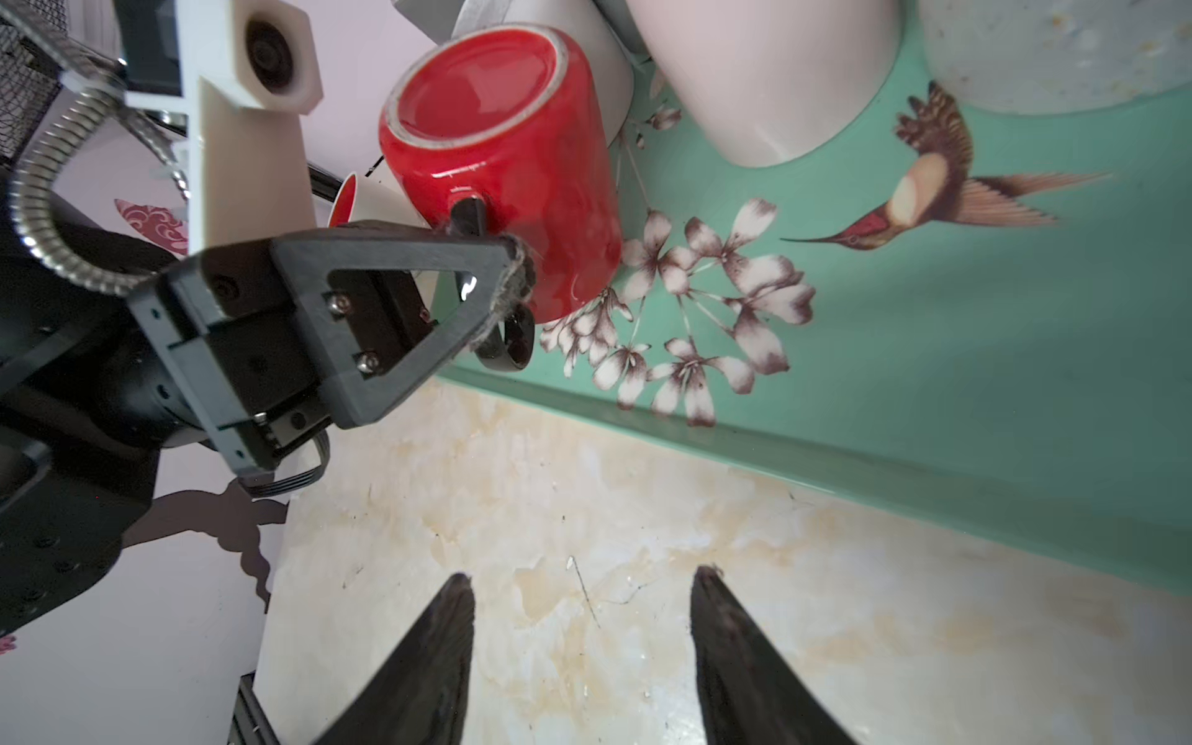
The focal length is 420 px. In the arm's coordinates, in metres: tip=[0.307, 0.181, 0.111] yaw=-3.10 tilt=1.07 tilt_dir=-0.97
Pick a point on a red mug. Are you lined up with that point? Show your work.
Red mug: pixel (509, 149)
Where the gripper would land if lowered vertically: (763, 573)
Offset right in the picture ≈ -0.020 m
Offset up in the picture ≈ 0.126 m
Picture right, in the arm's axes = (cos(yaw), sin(yaw)) = (cos(-3.10), sin(-3.10)) = (-0.999, -0.042)
Picture up, in the arm's axes = (-sin(yaw), cos(yaw)) = (0.042, -0.999)
Move = offset right * picture right + offset up * picture up = -0.020 * (-0.999, -0.042) + 0.126 * (0.042, -0.999) = (0.025, -0.125) m
Goal = tip + move = (0.307, 0.181) + (0.025, -0.125) = (0.332, 0.056) m
Distance to move = sqrt(0.025^2 + (-0.125)^2) = 0.127 m
Lined up (within 0.02 m)? 0.127 >= 0.02, so no
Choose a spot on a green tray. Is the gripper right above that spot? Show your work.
Green tray: pixel (968, 321)
Where the gripper would land if lowered vertically: (763, 573)
Offset right in the picture ≈ 0.078 m
Offset up in the picture ≈ 0.072 m
Picture right, in the arm's axes = (cos(yaw), sin(yaw)) = (cos(-3.10), sin(-3.10)) = (-0.999, -0.042)
Picture up, in the arm's axes = (-sin(yaw), cos(yaw)) = (0.042, -0.999)
Move = offset right * picture right + offset up * picture up = 0.078 * (-0.999, -0.042) + 0.072 * (0.042, -0.999) = (-0.075, -0.075) m
Goal = tip + move = (0.307, 0.181) + (-0.075, -0.075) = (0.232, 0.106) m
Distance to move = sqrt((-0.075)^2 + (-0.075)^2) = 0.106 m
Lined up (within 0.02 m)? 0.106 >= 0.02, so no
